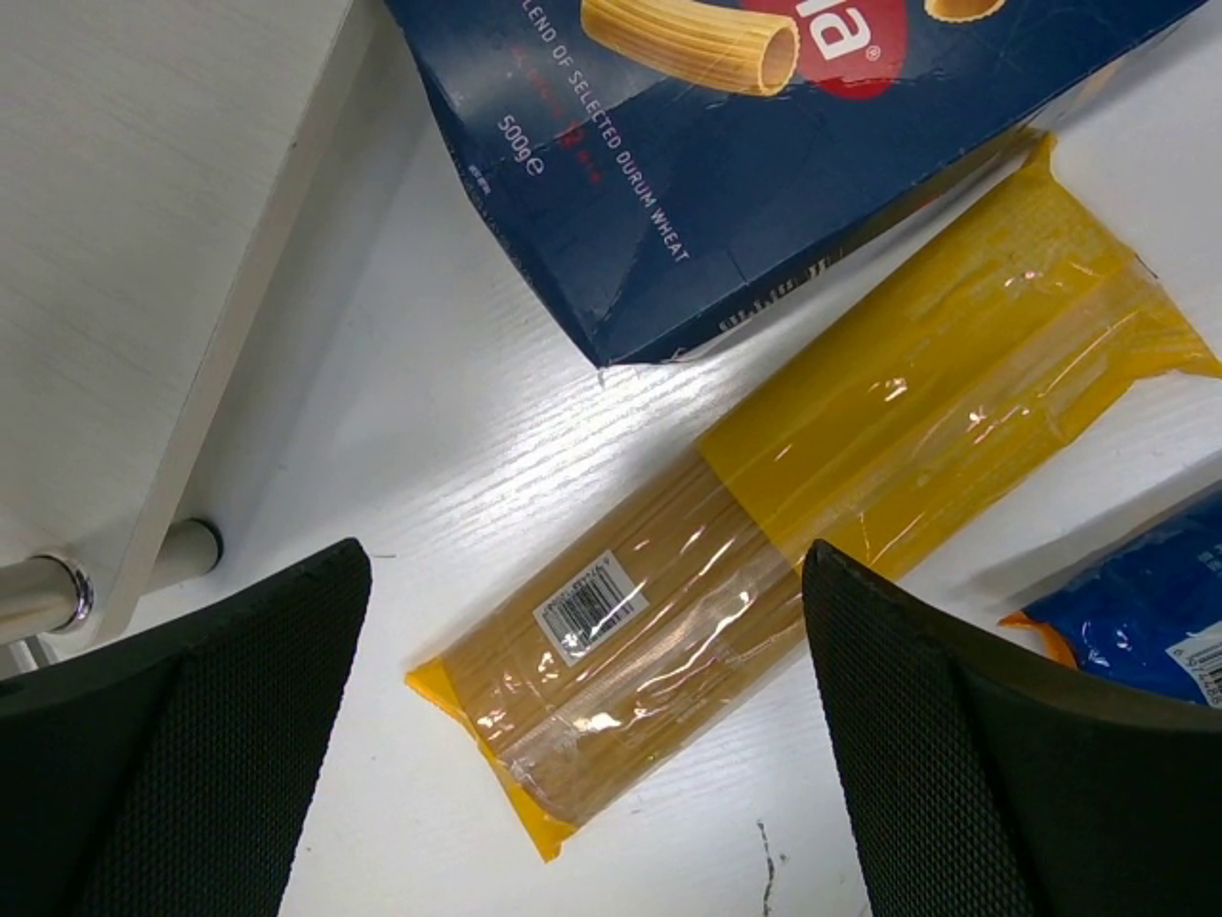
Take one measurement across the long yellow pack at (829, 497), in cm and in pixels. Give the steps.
True span: about 26.8 cm
Edge pixels: (491, 761), (1137, 257)
Span in the image = sqrt((1137 - 491)^2 + (761 - 257)^2) = 819 px
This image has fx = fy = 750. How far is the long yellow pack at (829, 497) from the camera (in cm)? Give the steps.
Depth = focal length * true span / span in the image = 750 * 26.8 / 819 = 24.5 cm
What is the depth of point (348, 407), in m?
0.30
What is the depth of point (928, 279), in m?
0.23
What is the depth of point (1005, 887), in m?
0.07
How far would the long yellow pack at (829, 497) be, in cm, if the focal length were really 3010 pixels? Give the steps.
Depth = focal length * true span / span in the image = 3010 * 26.8 / 819 = 98.5 cm
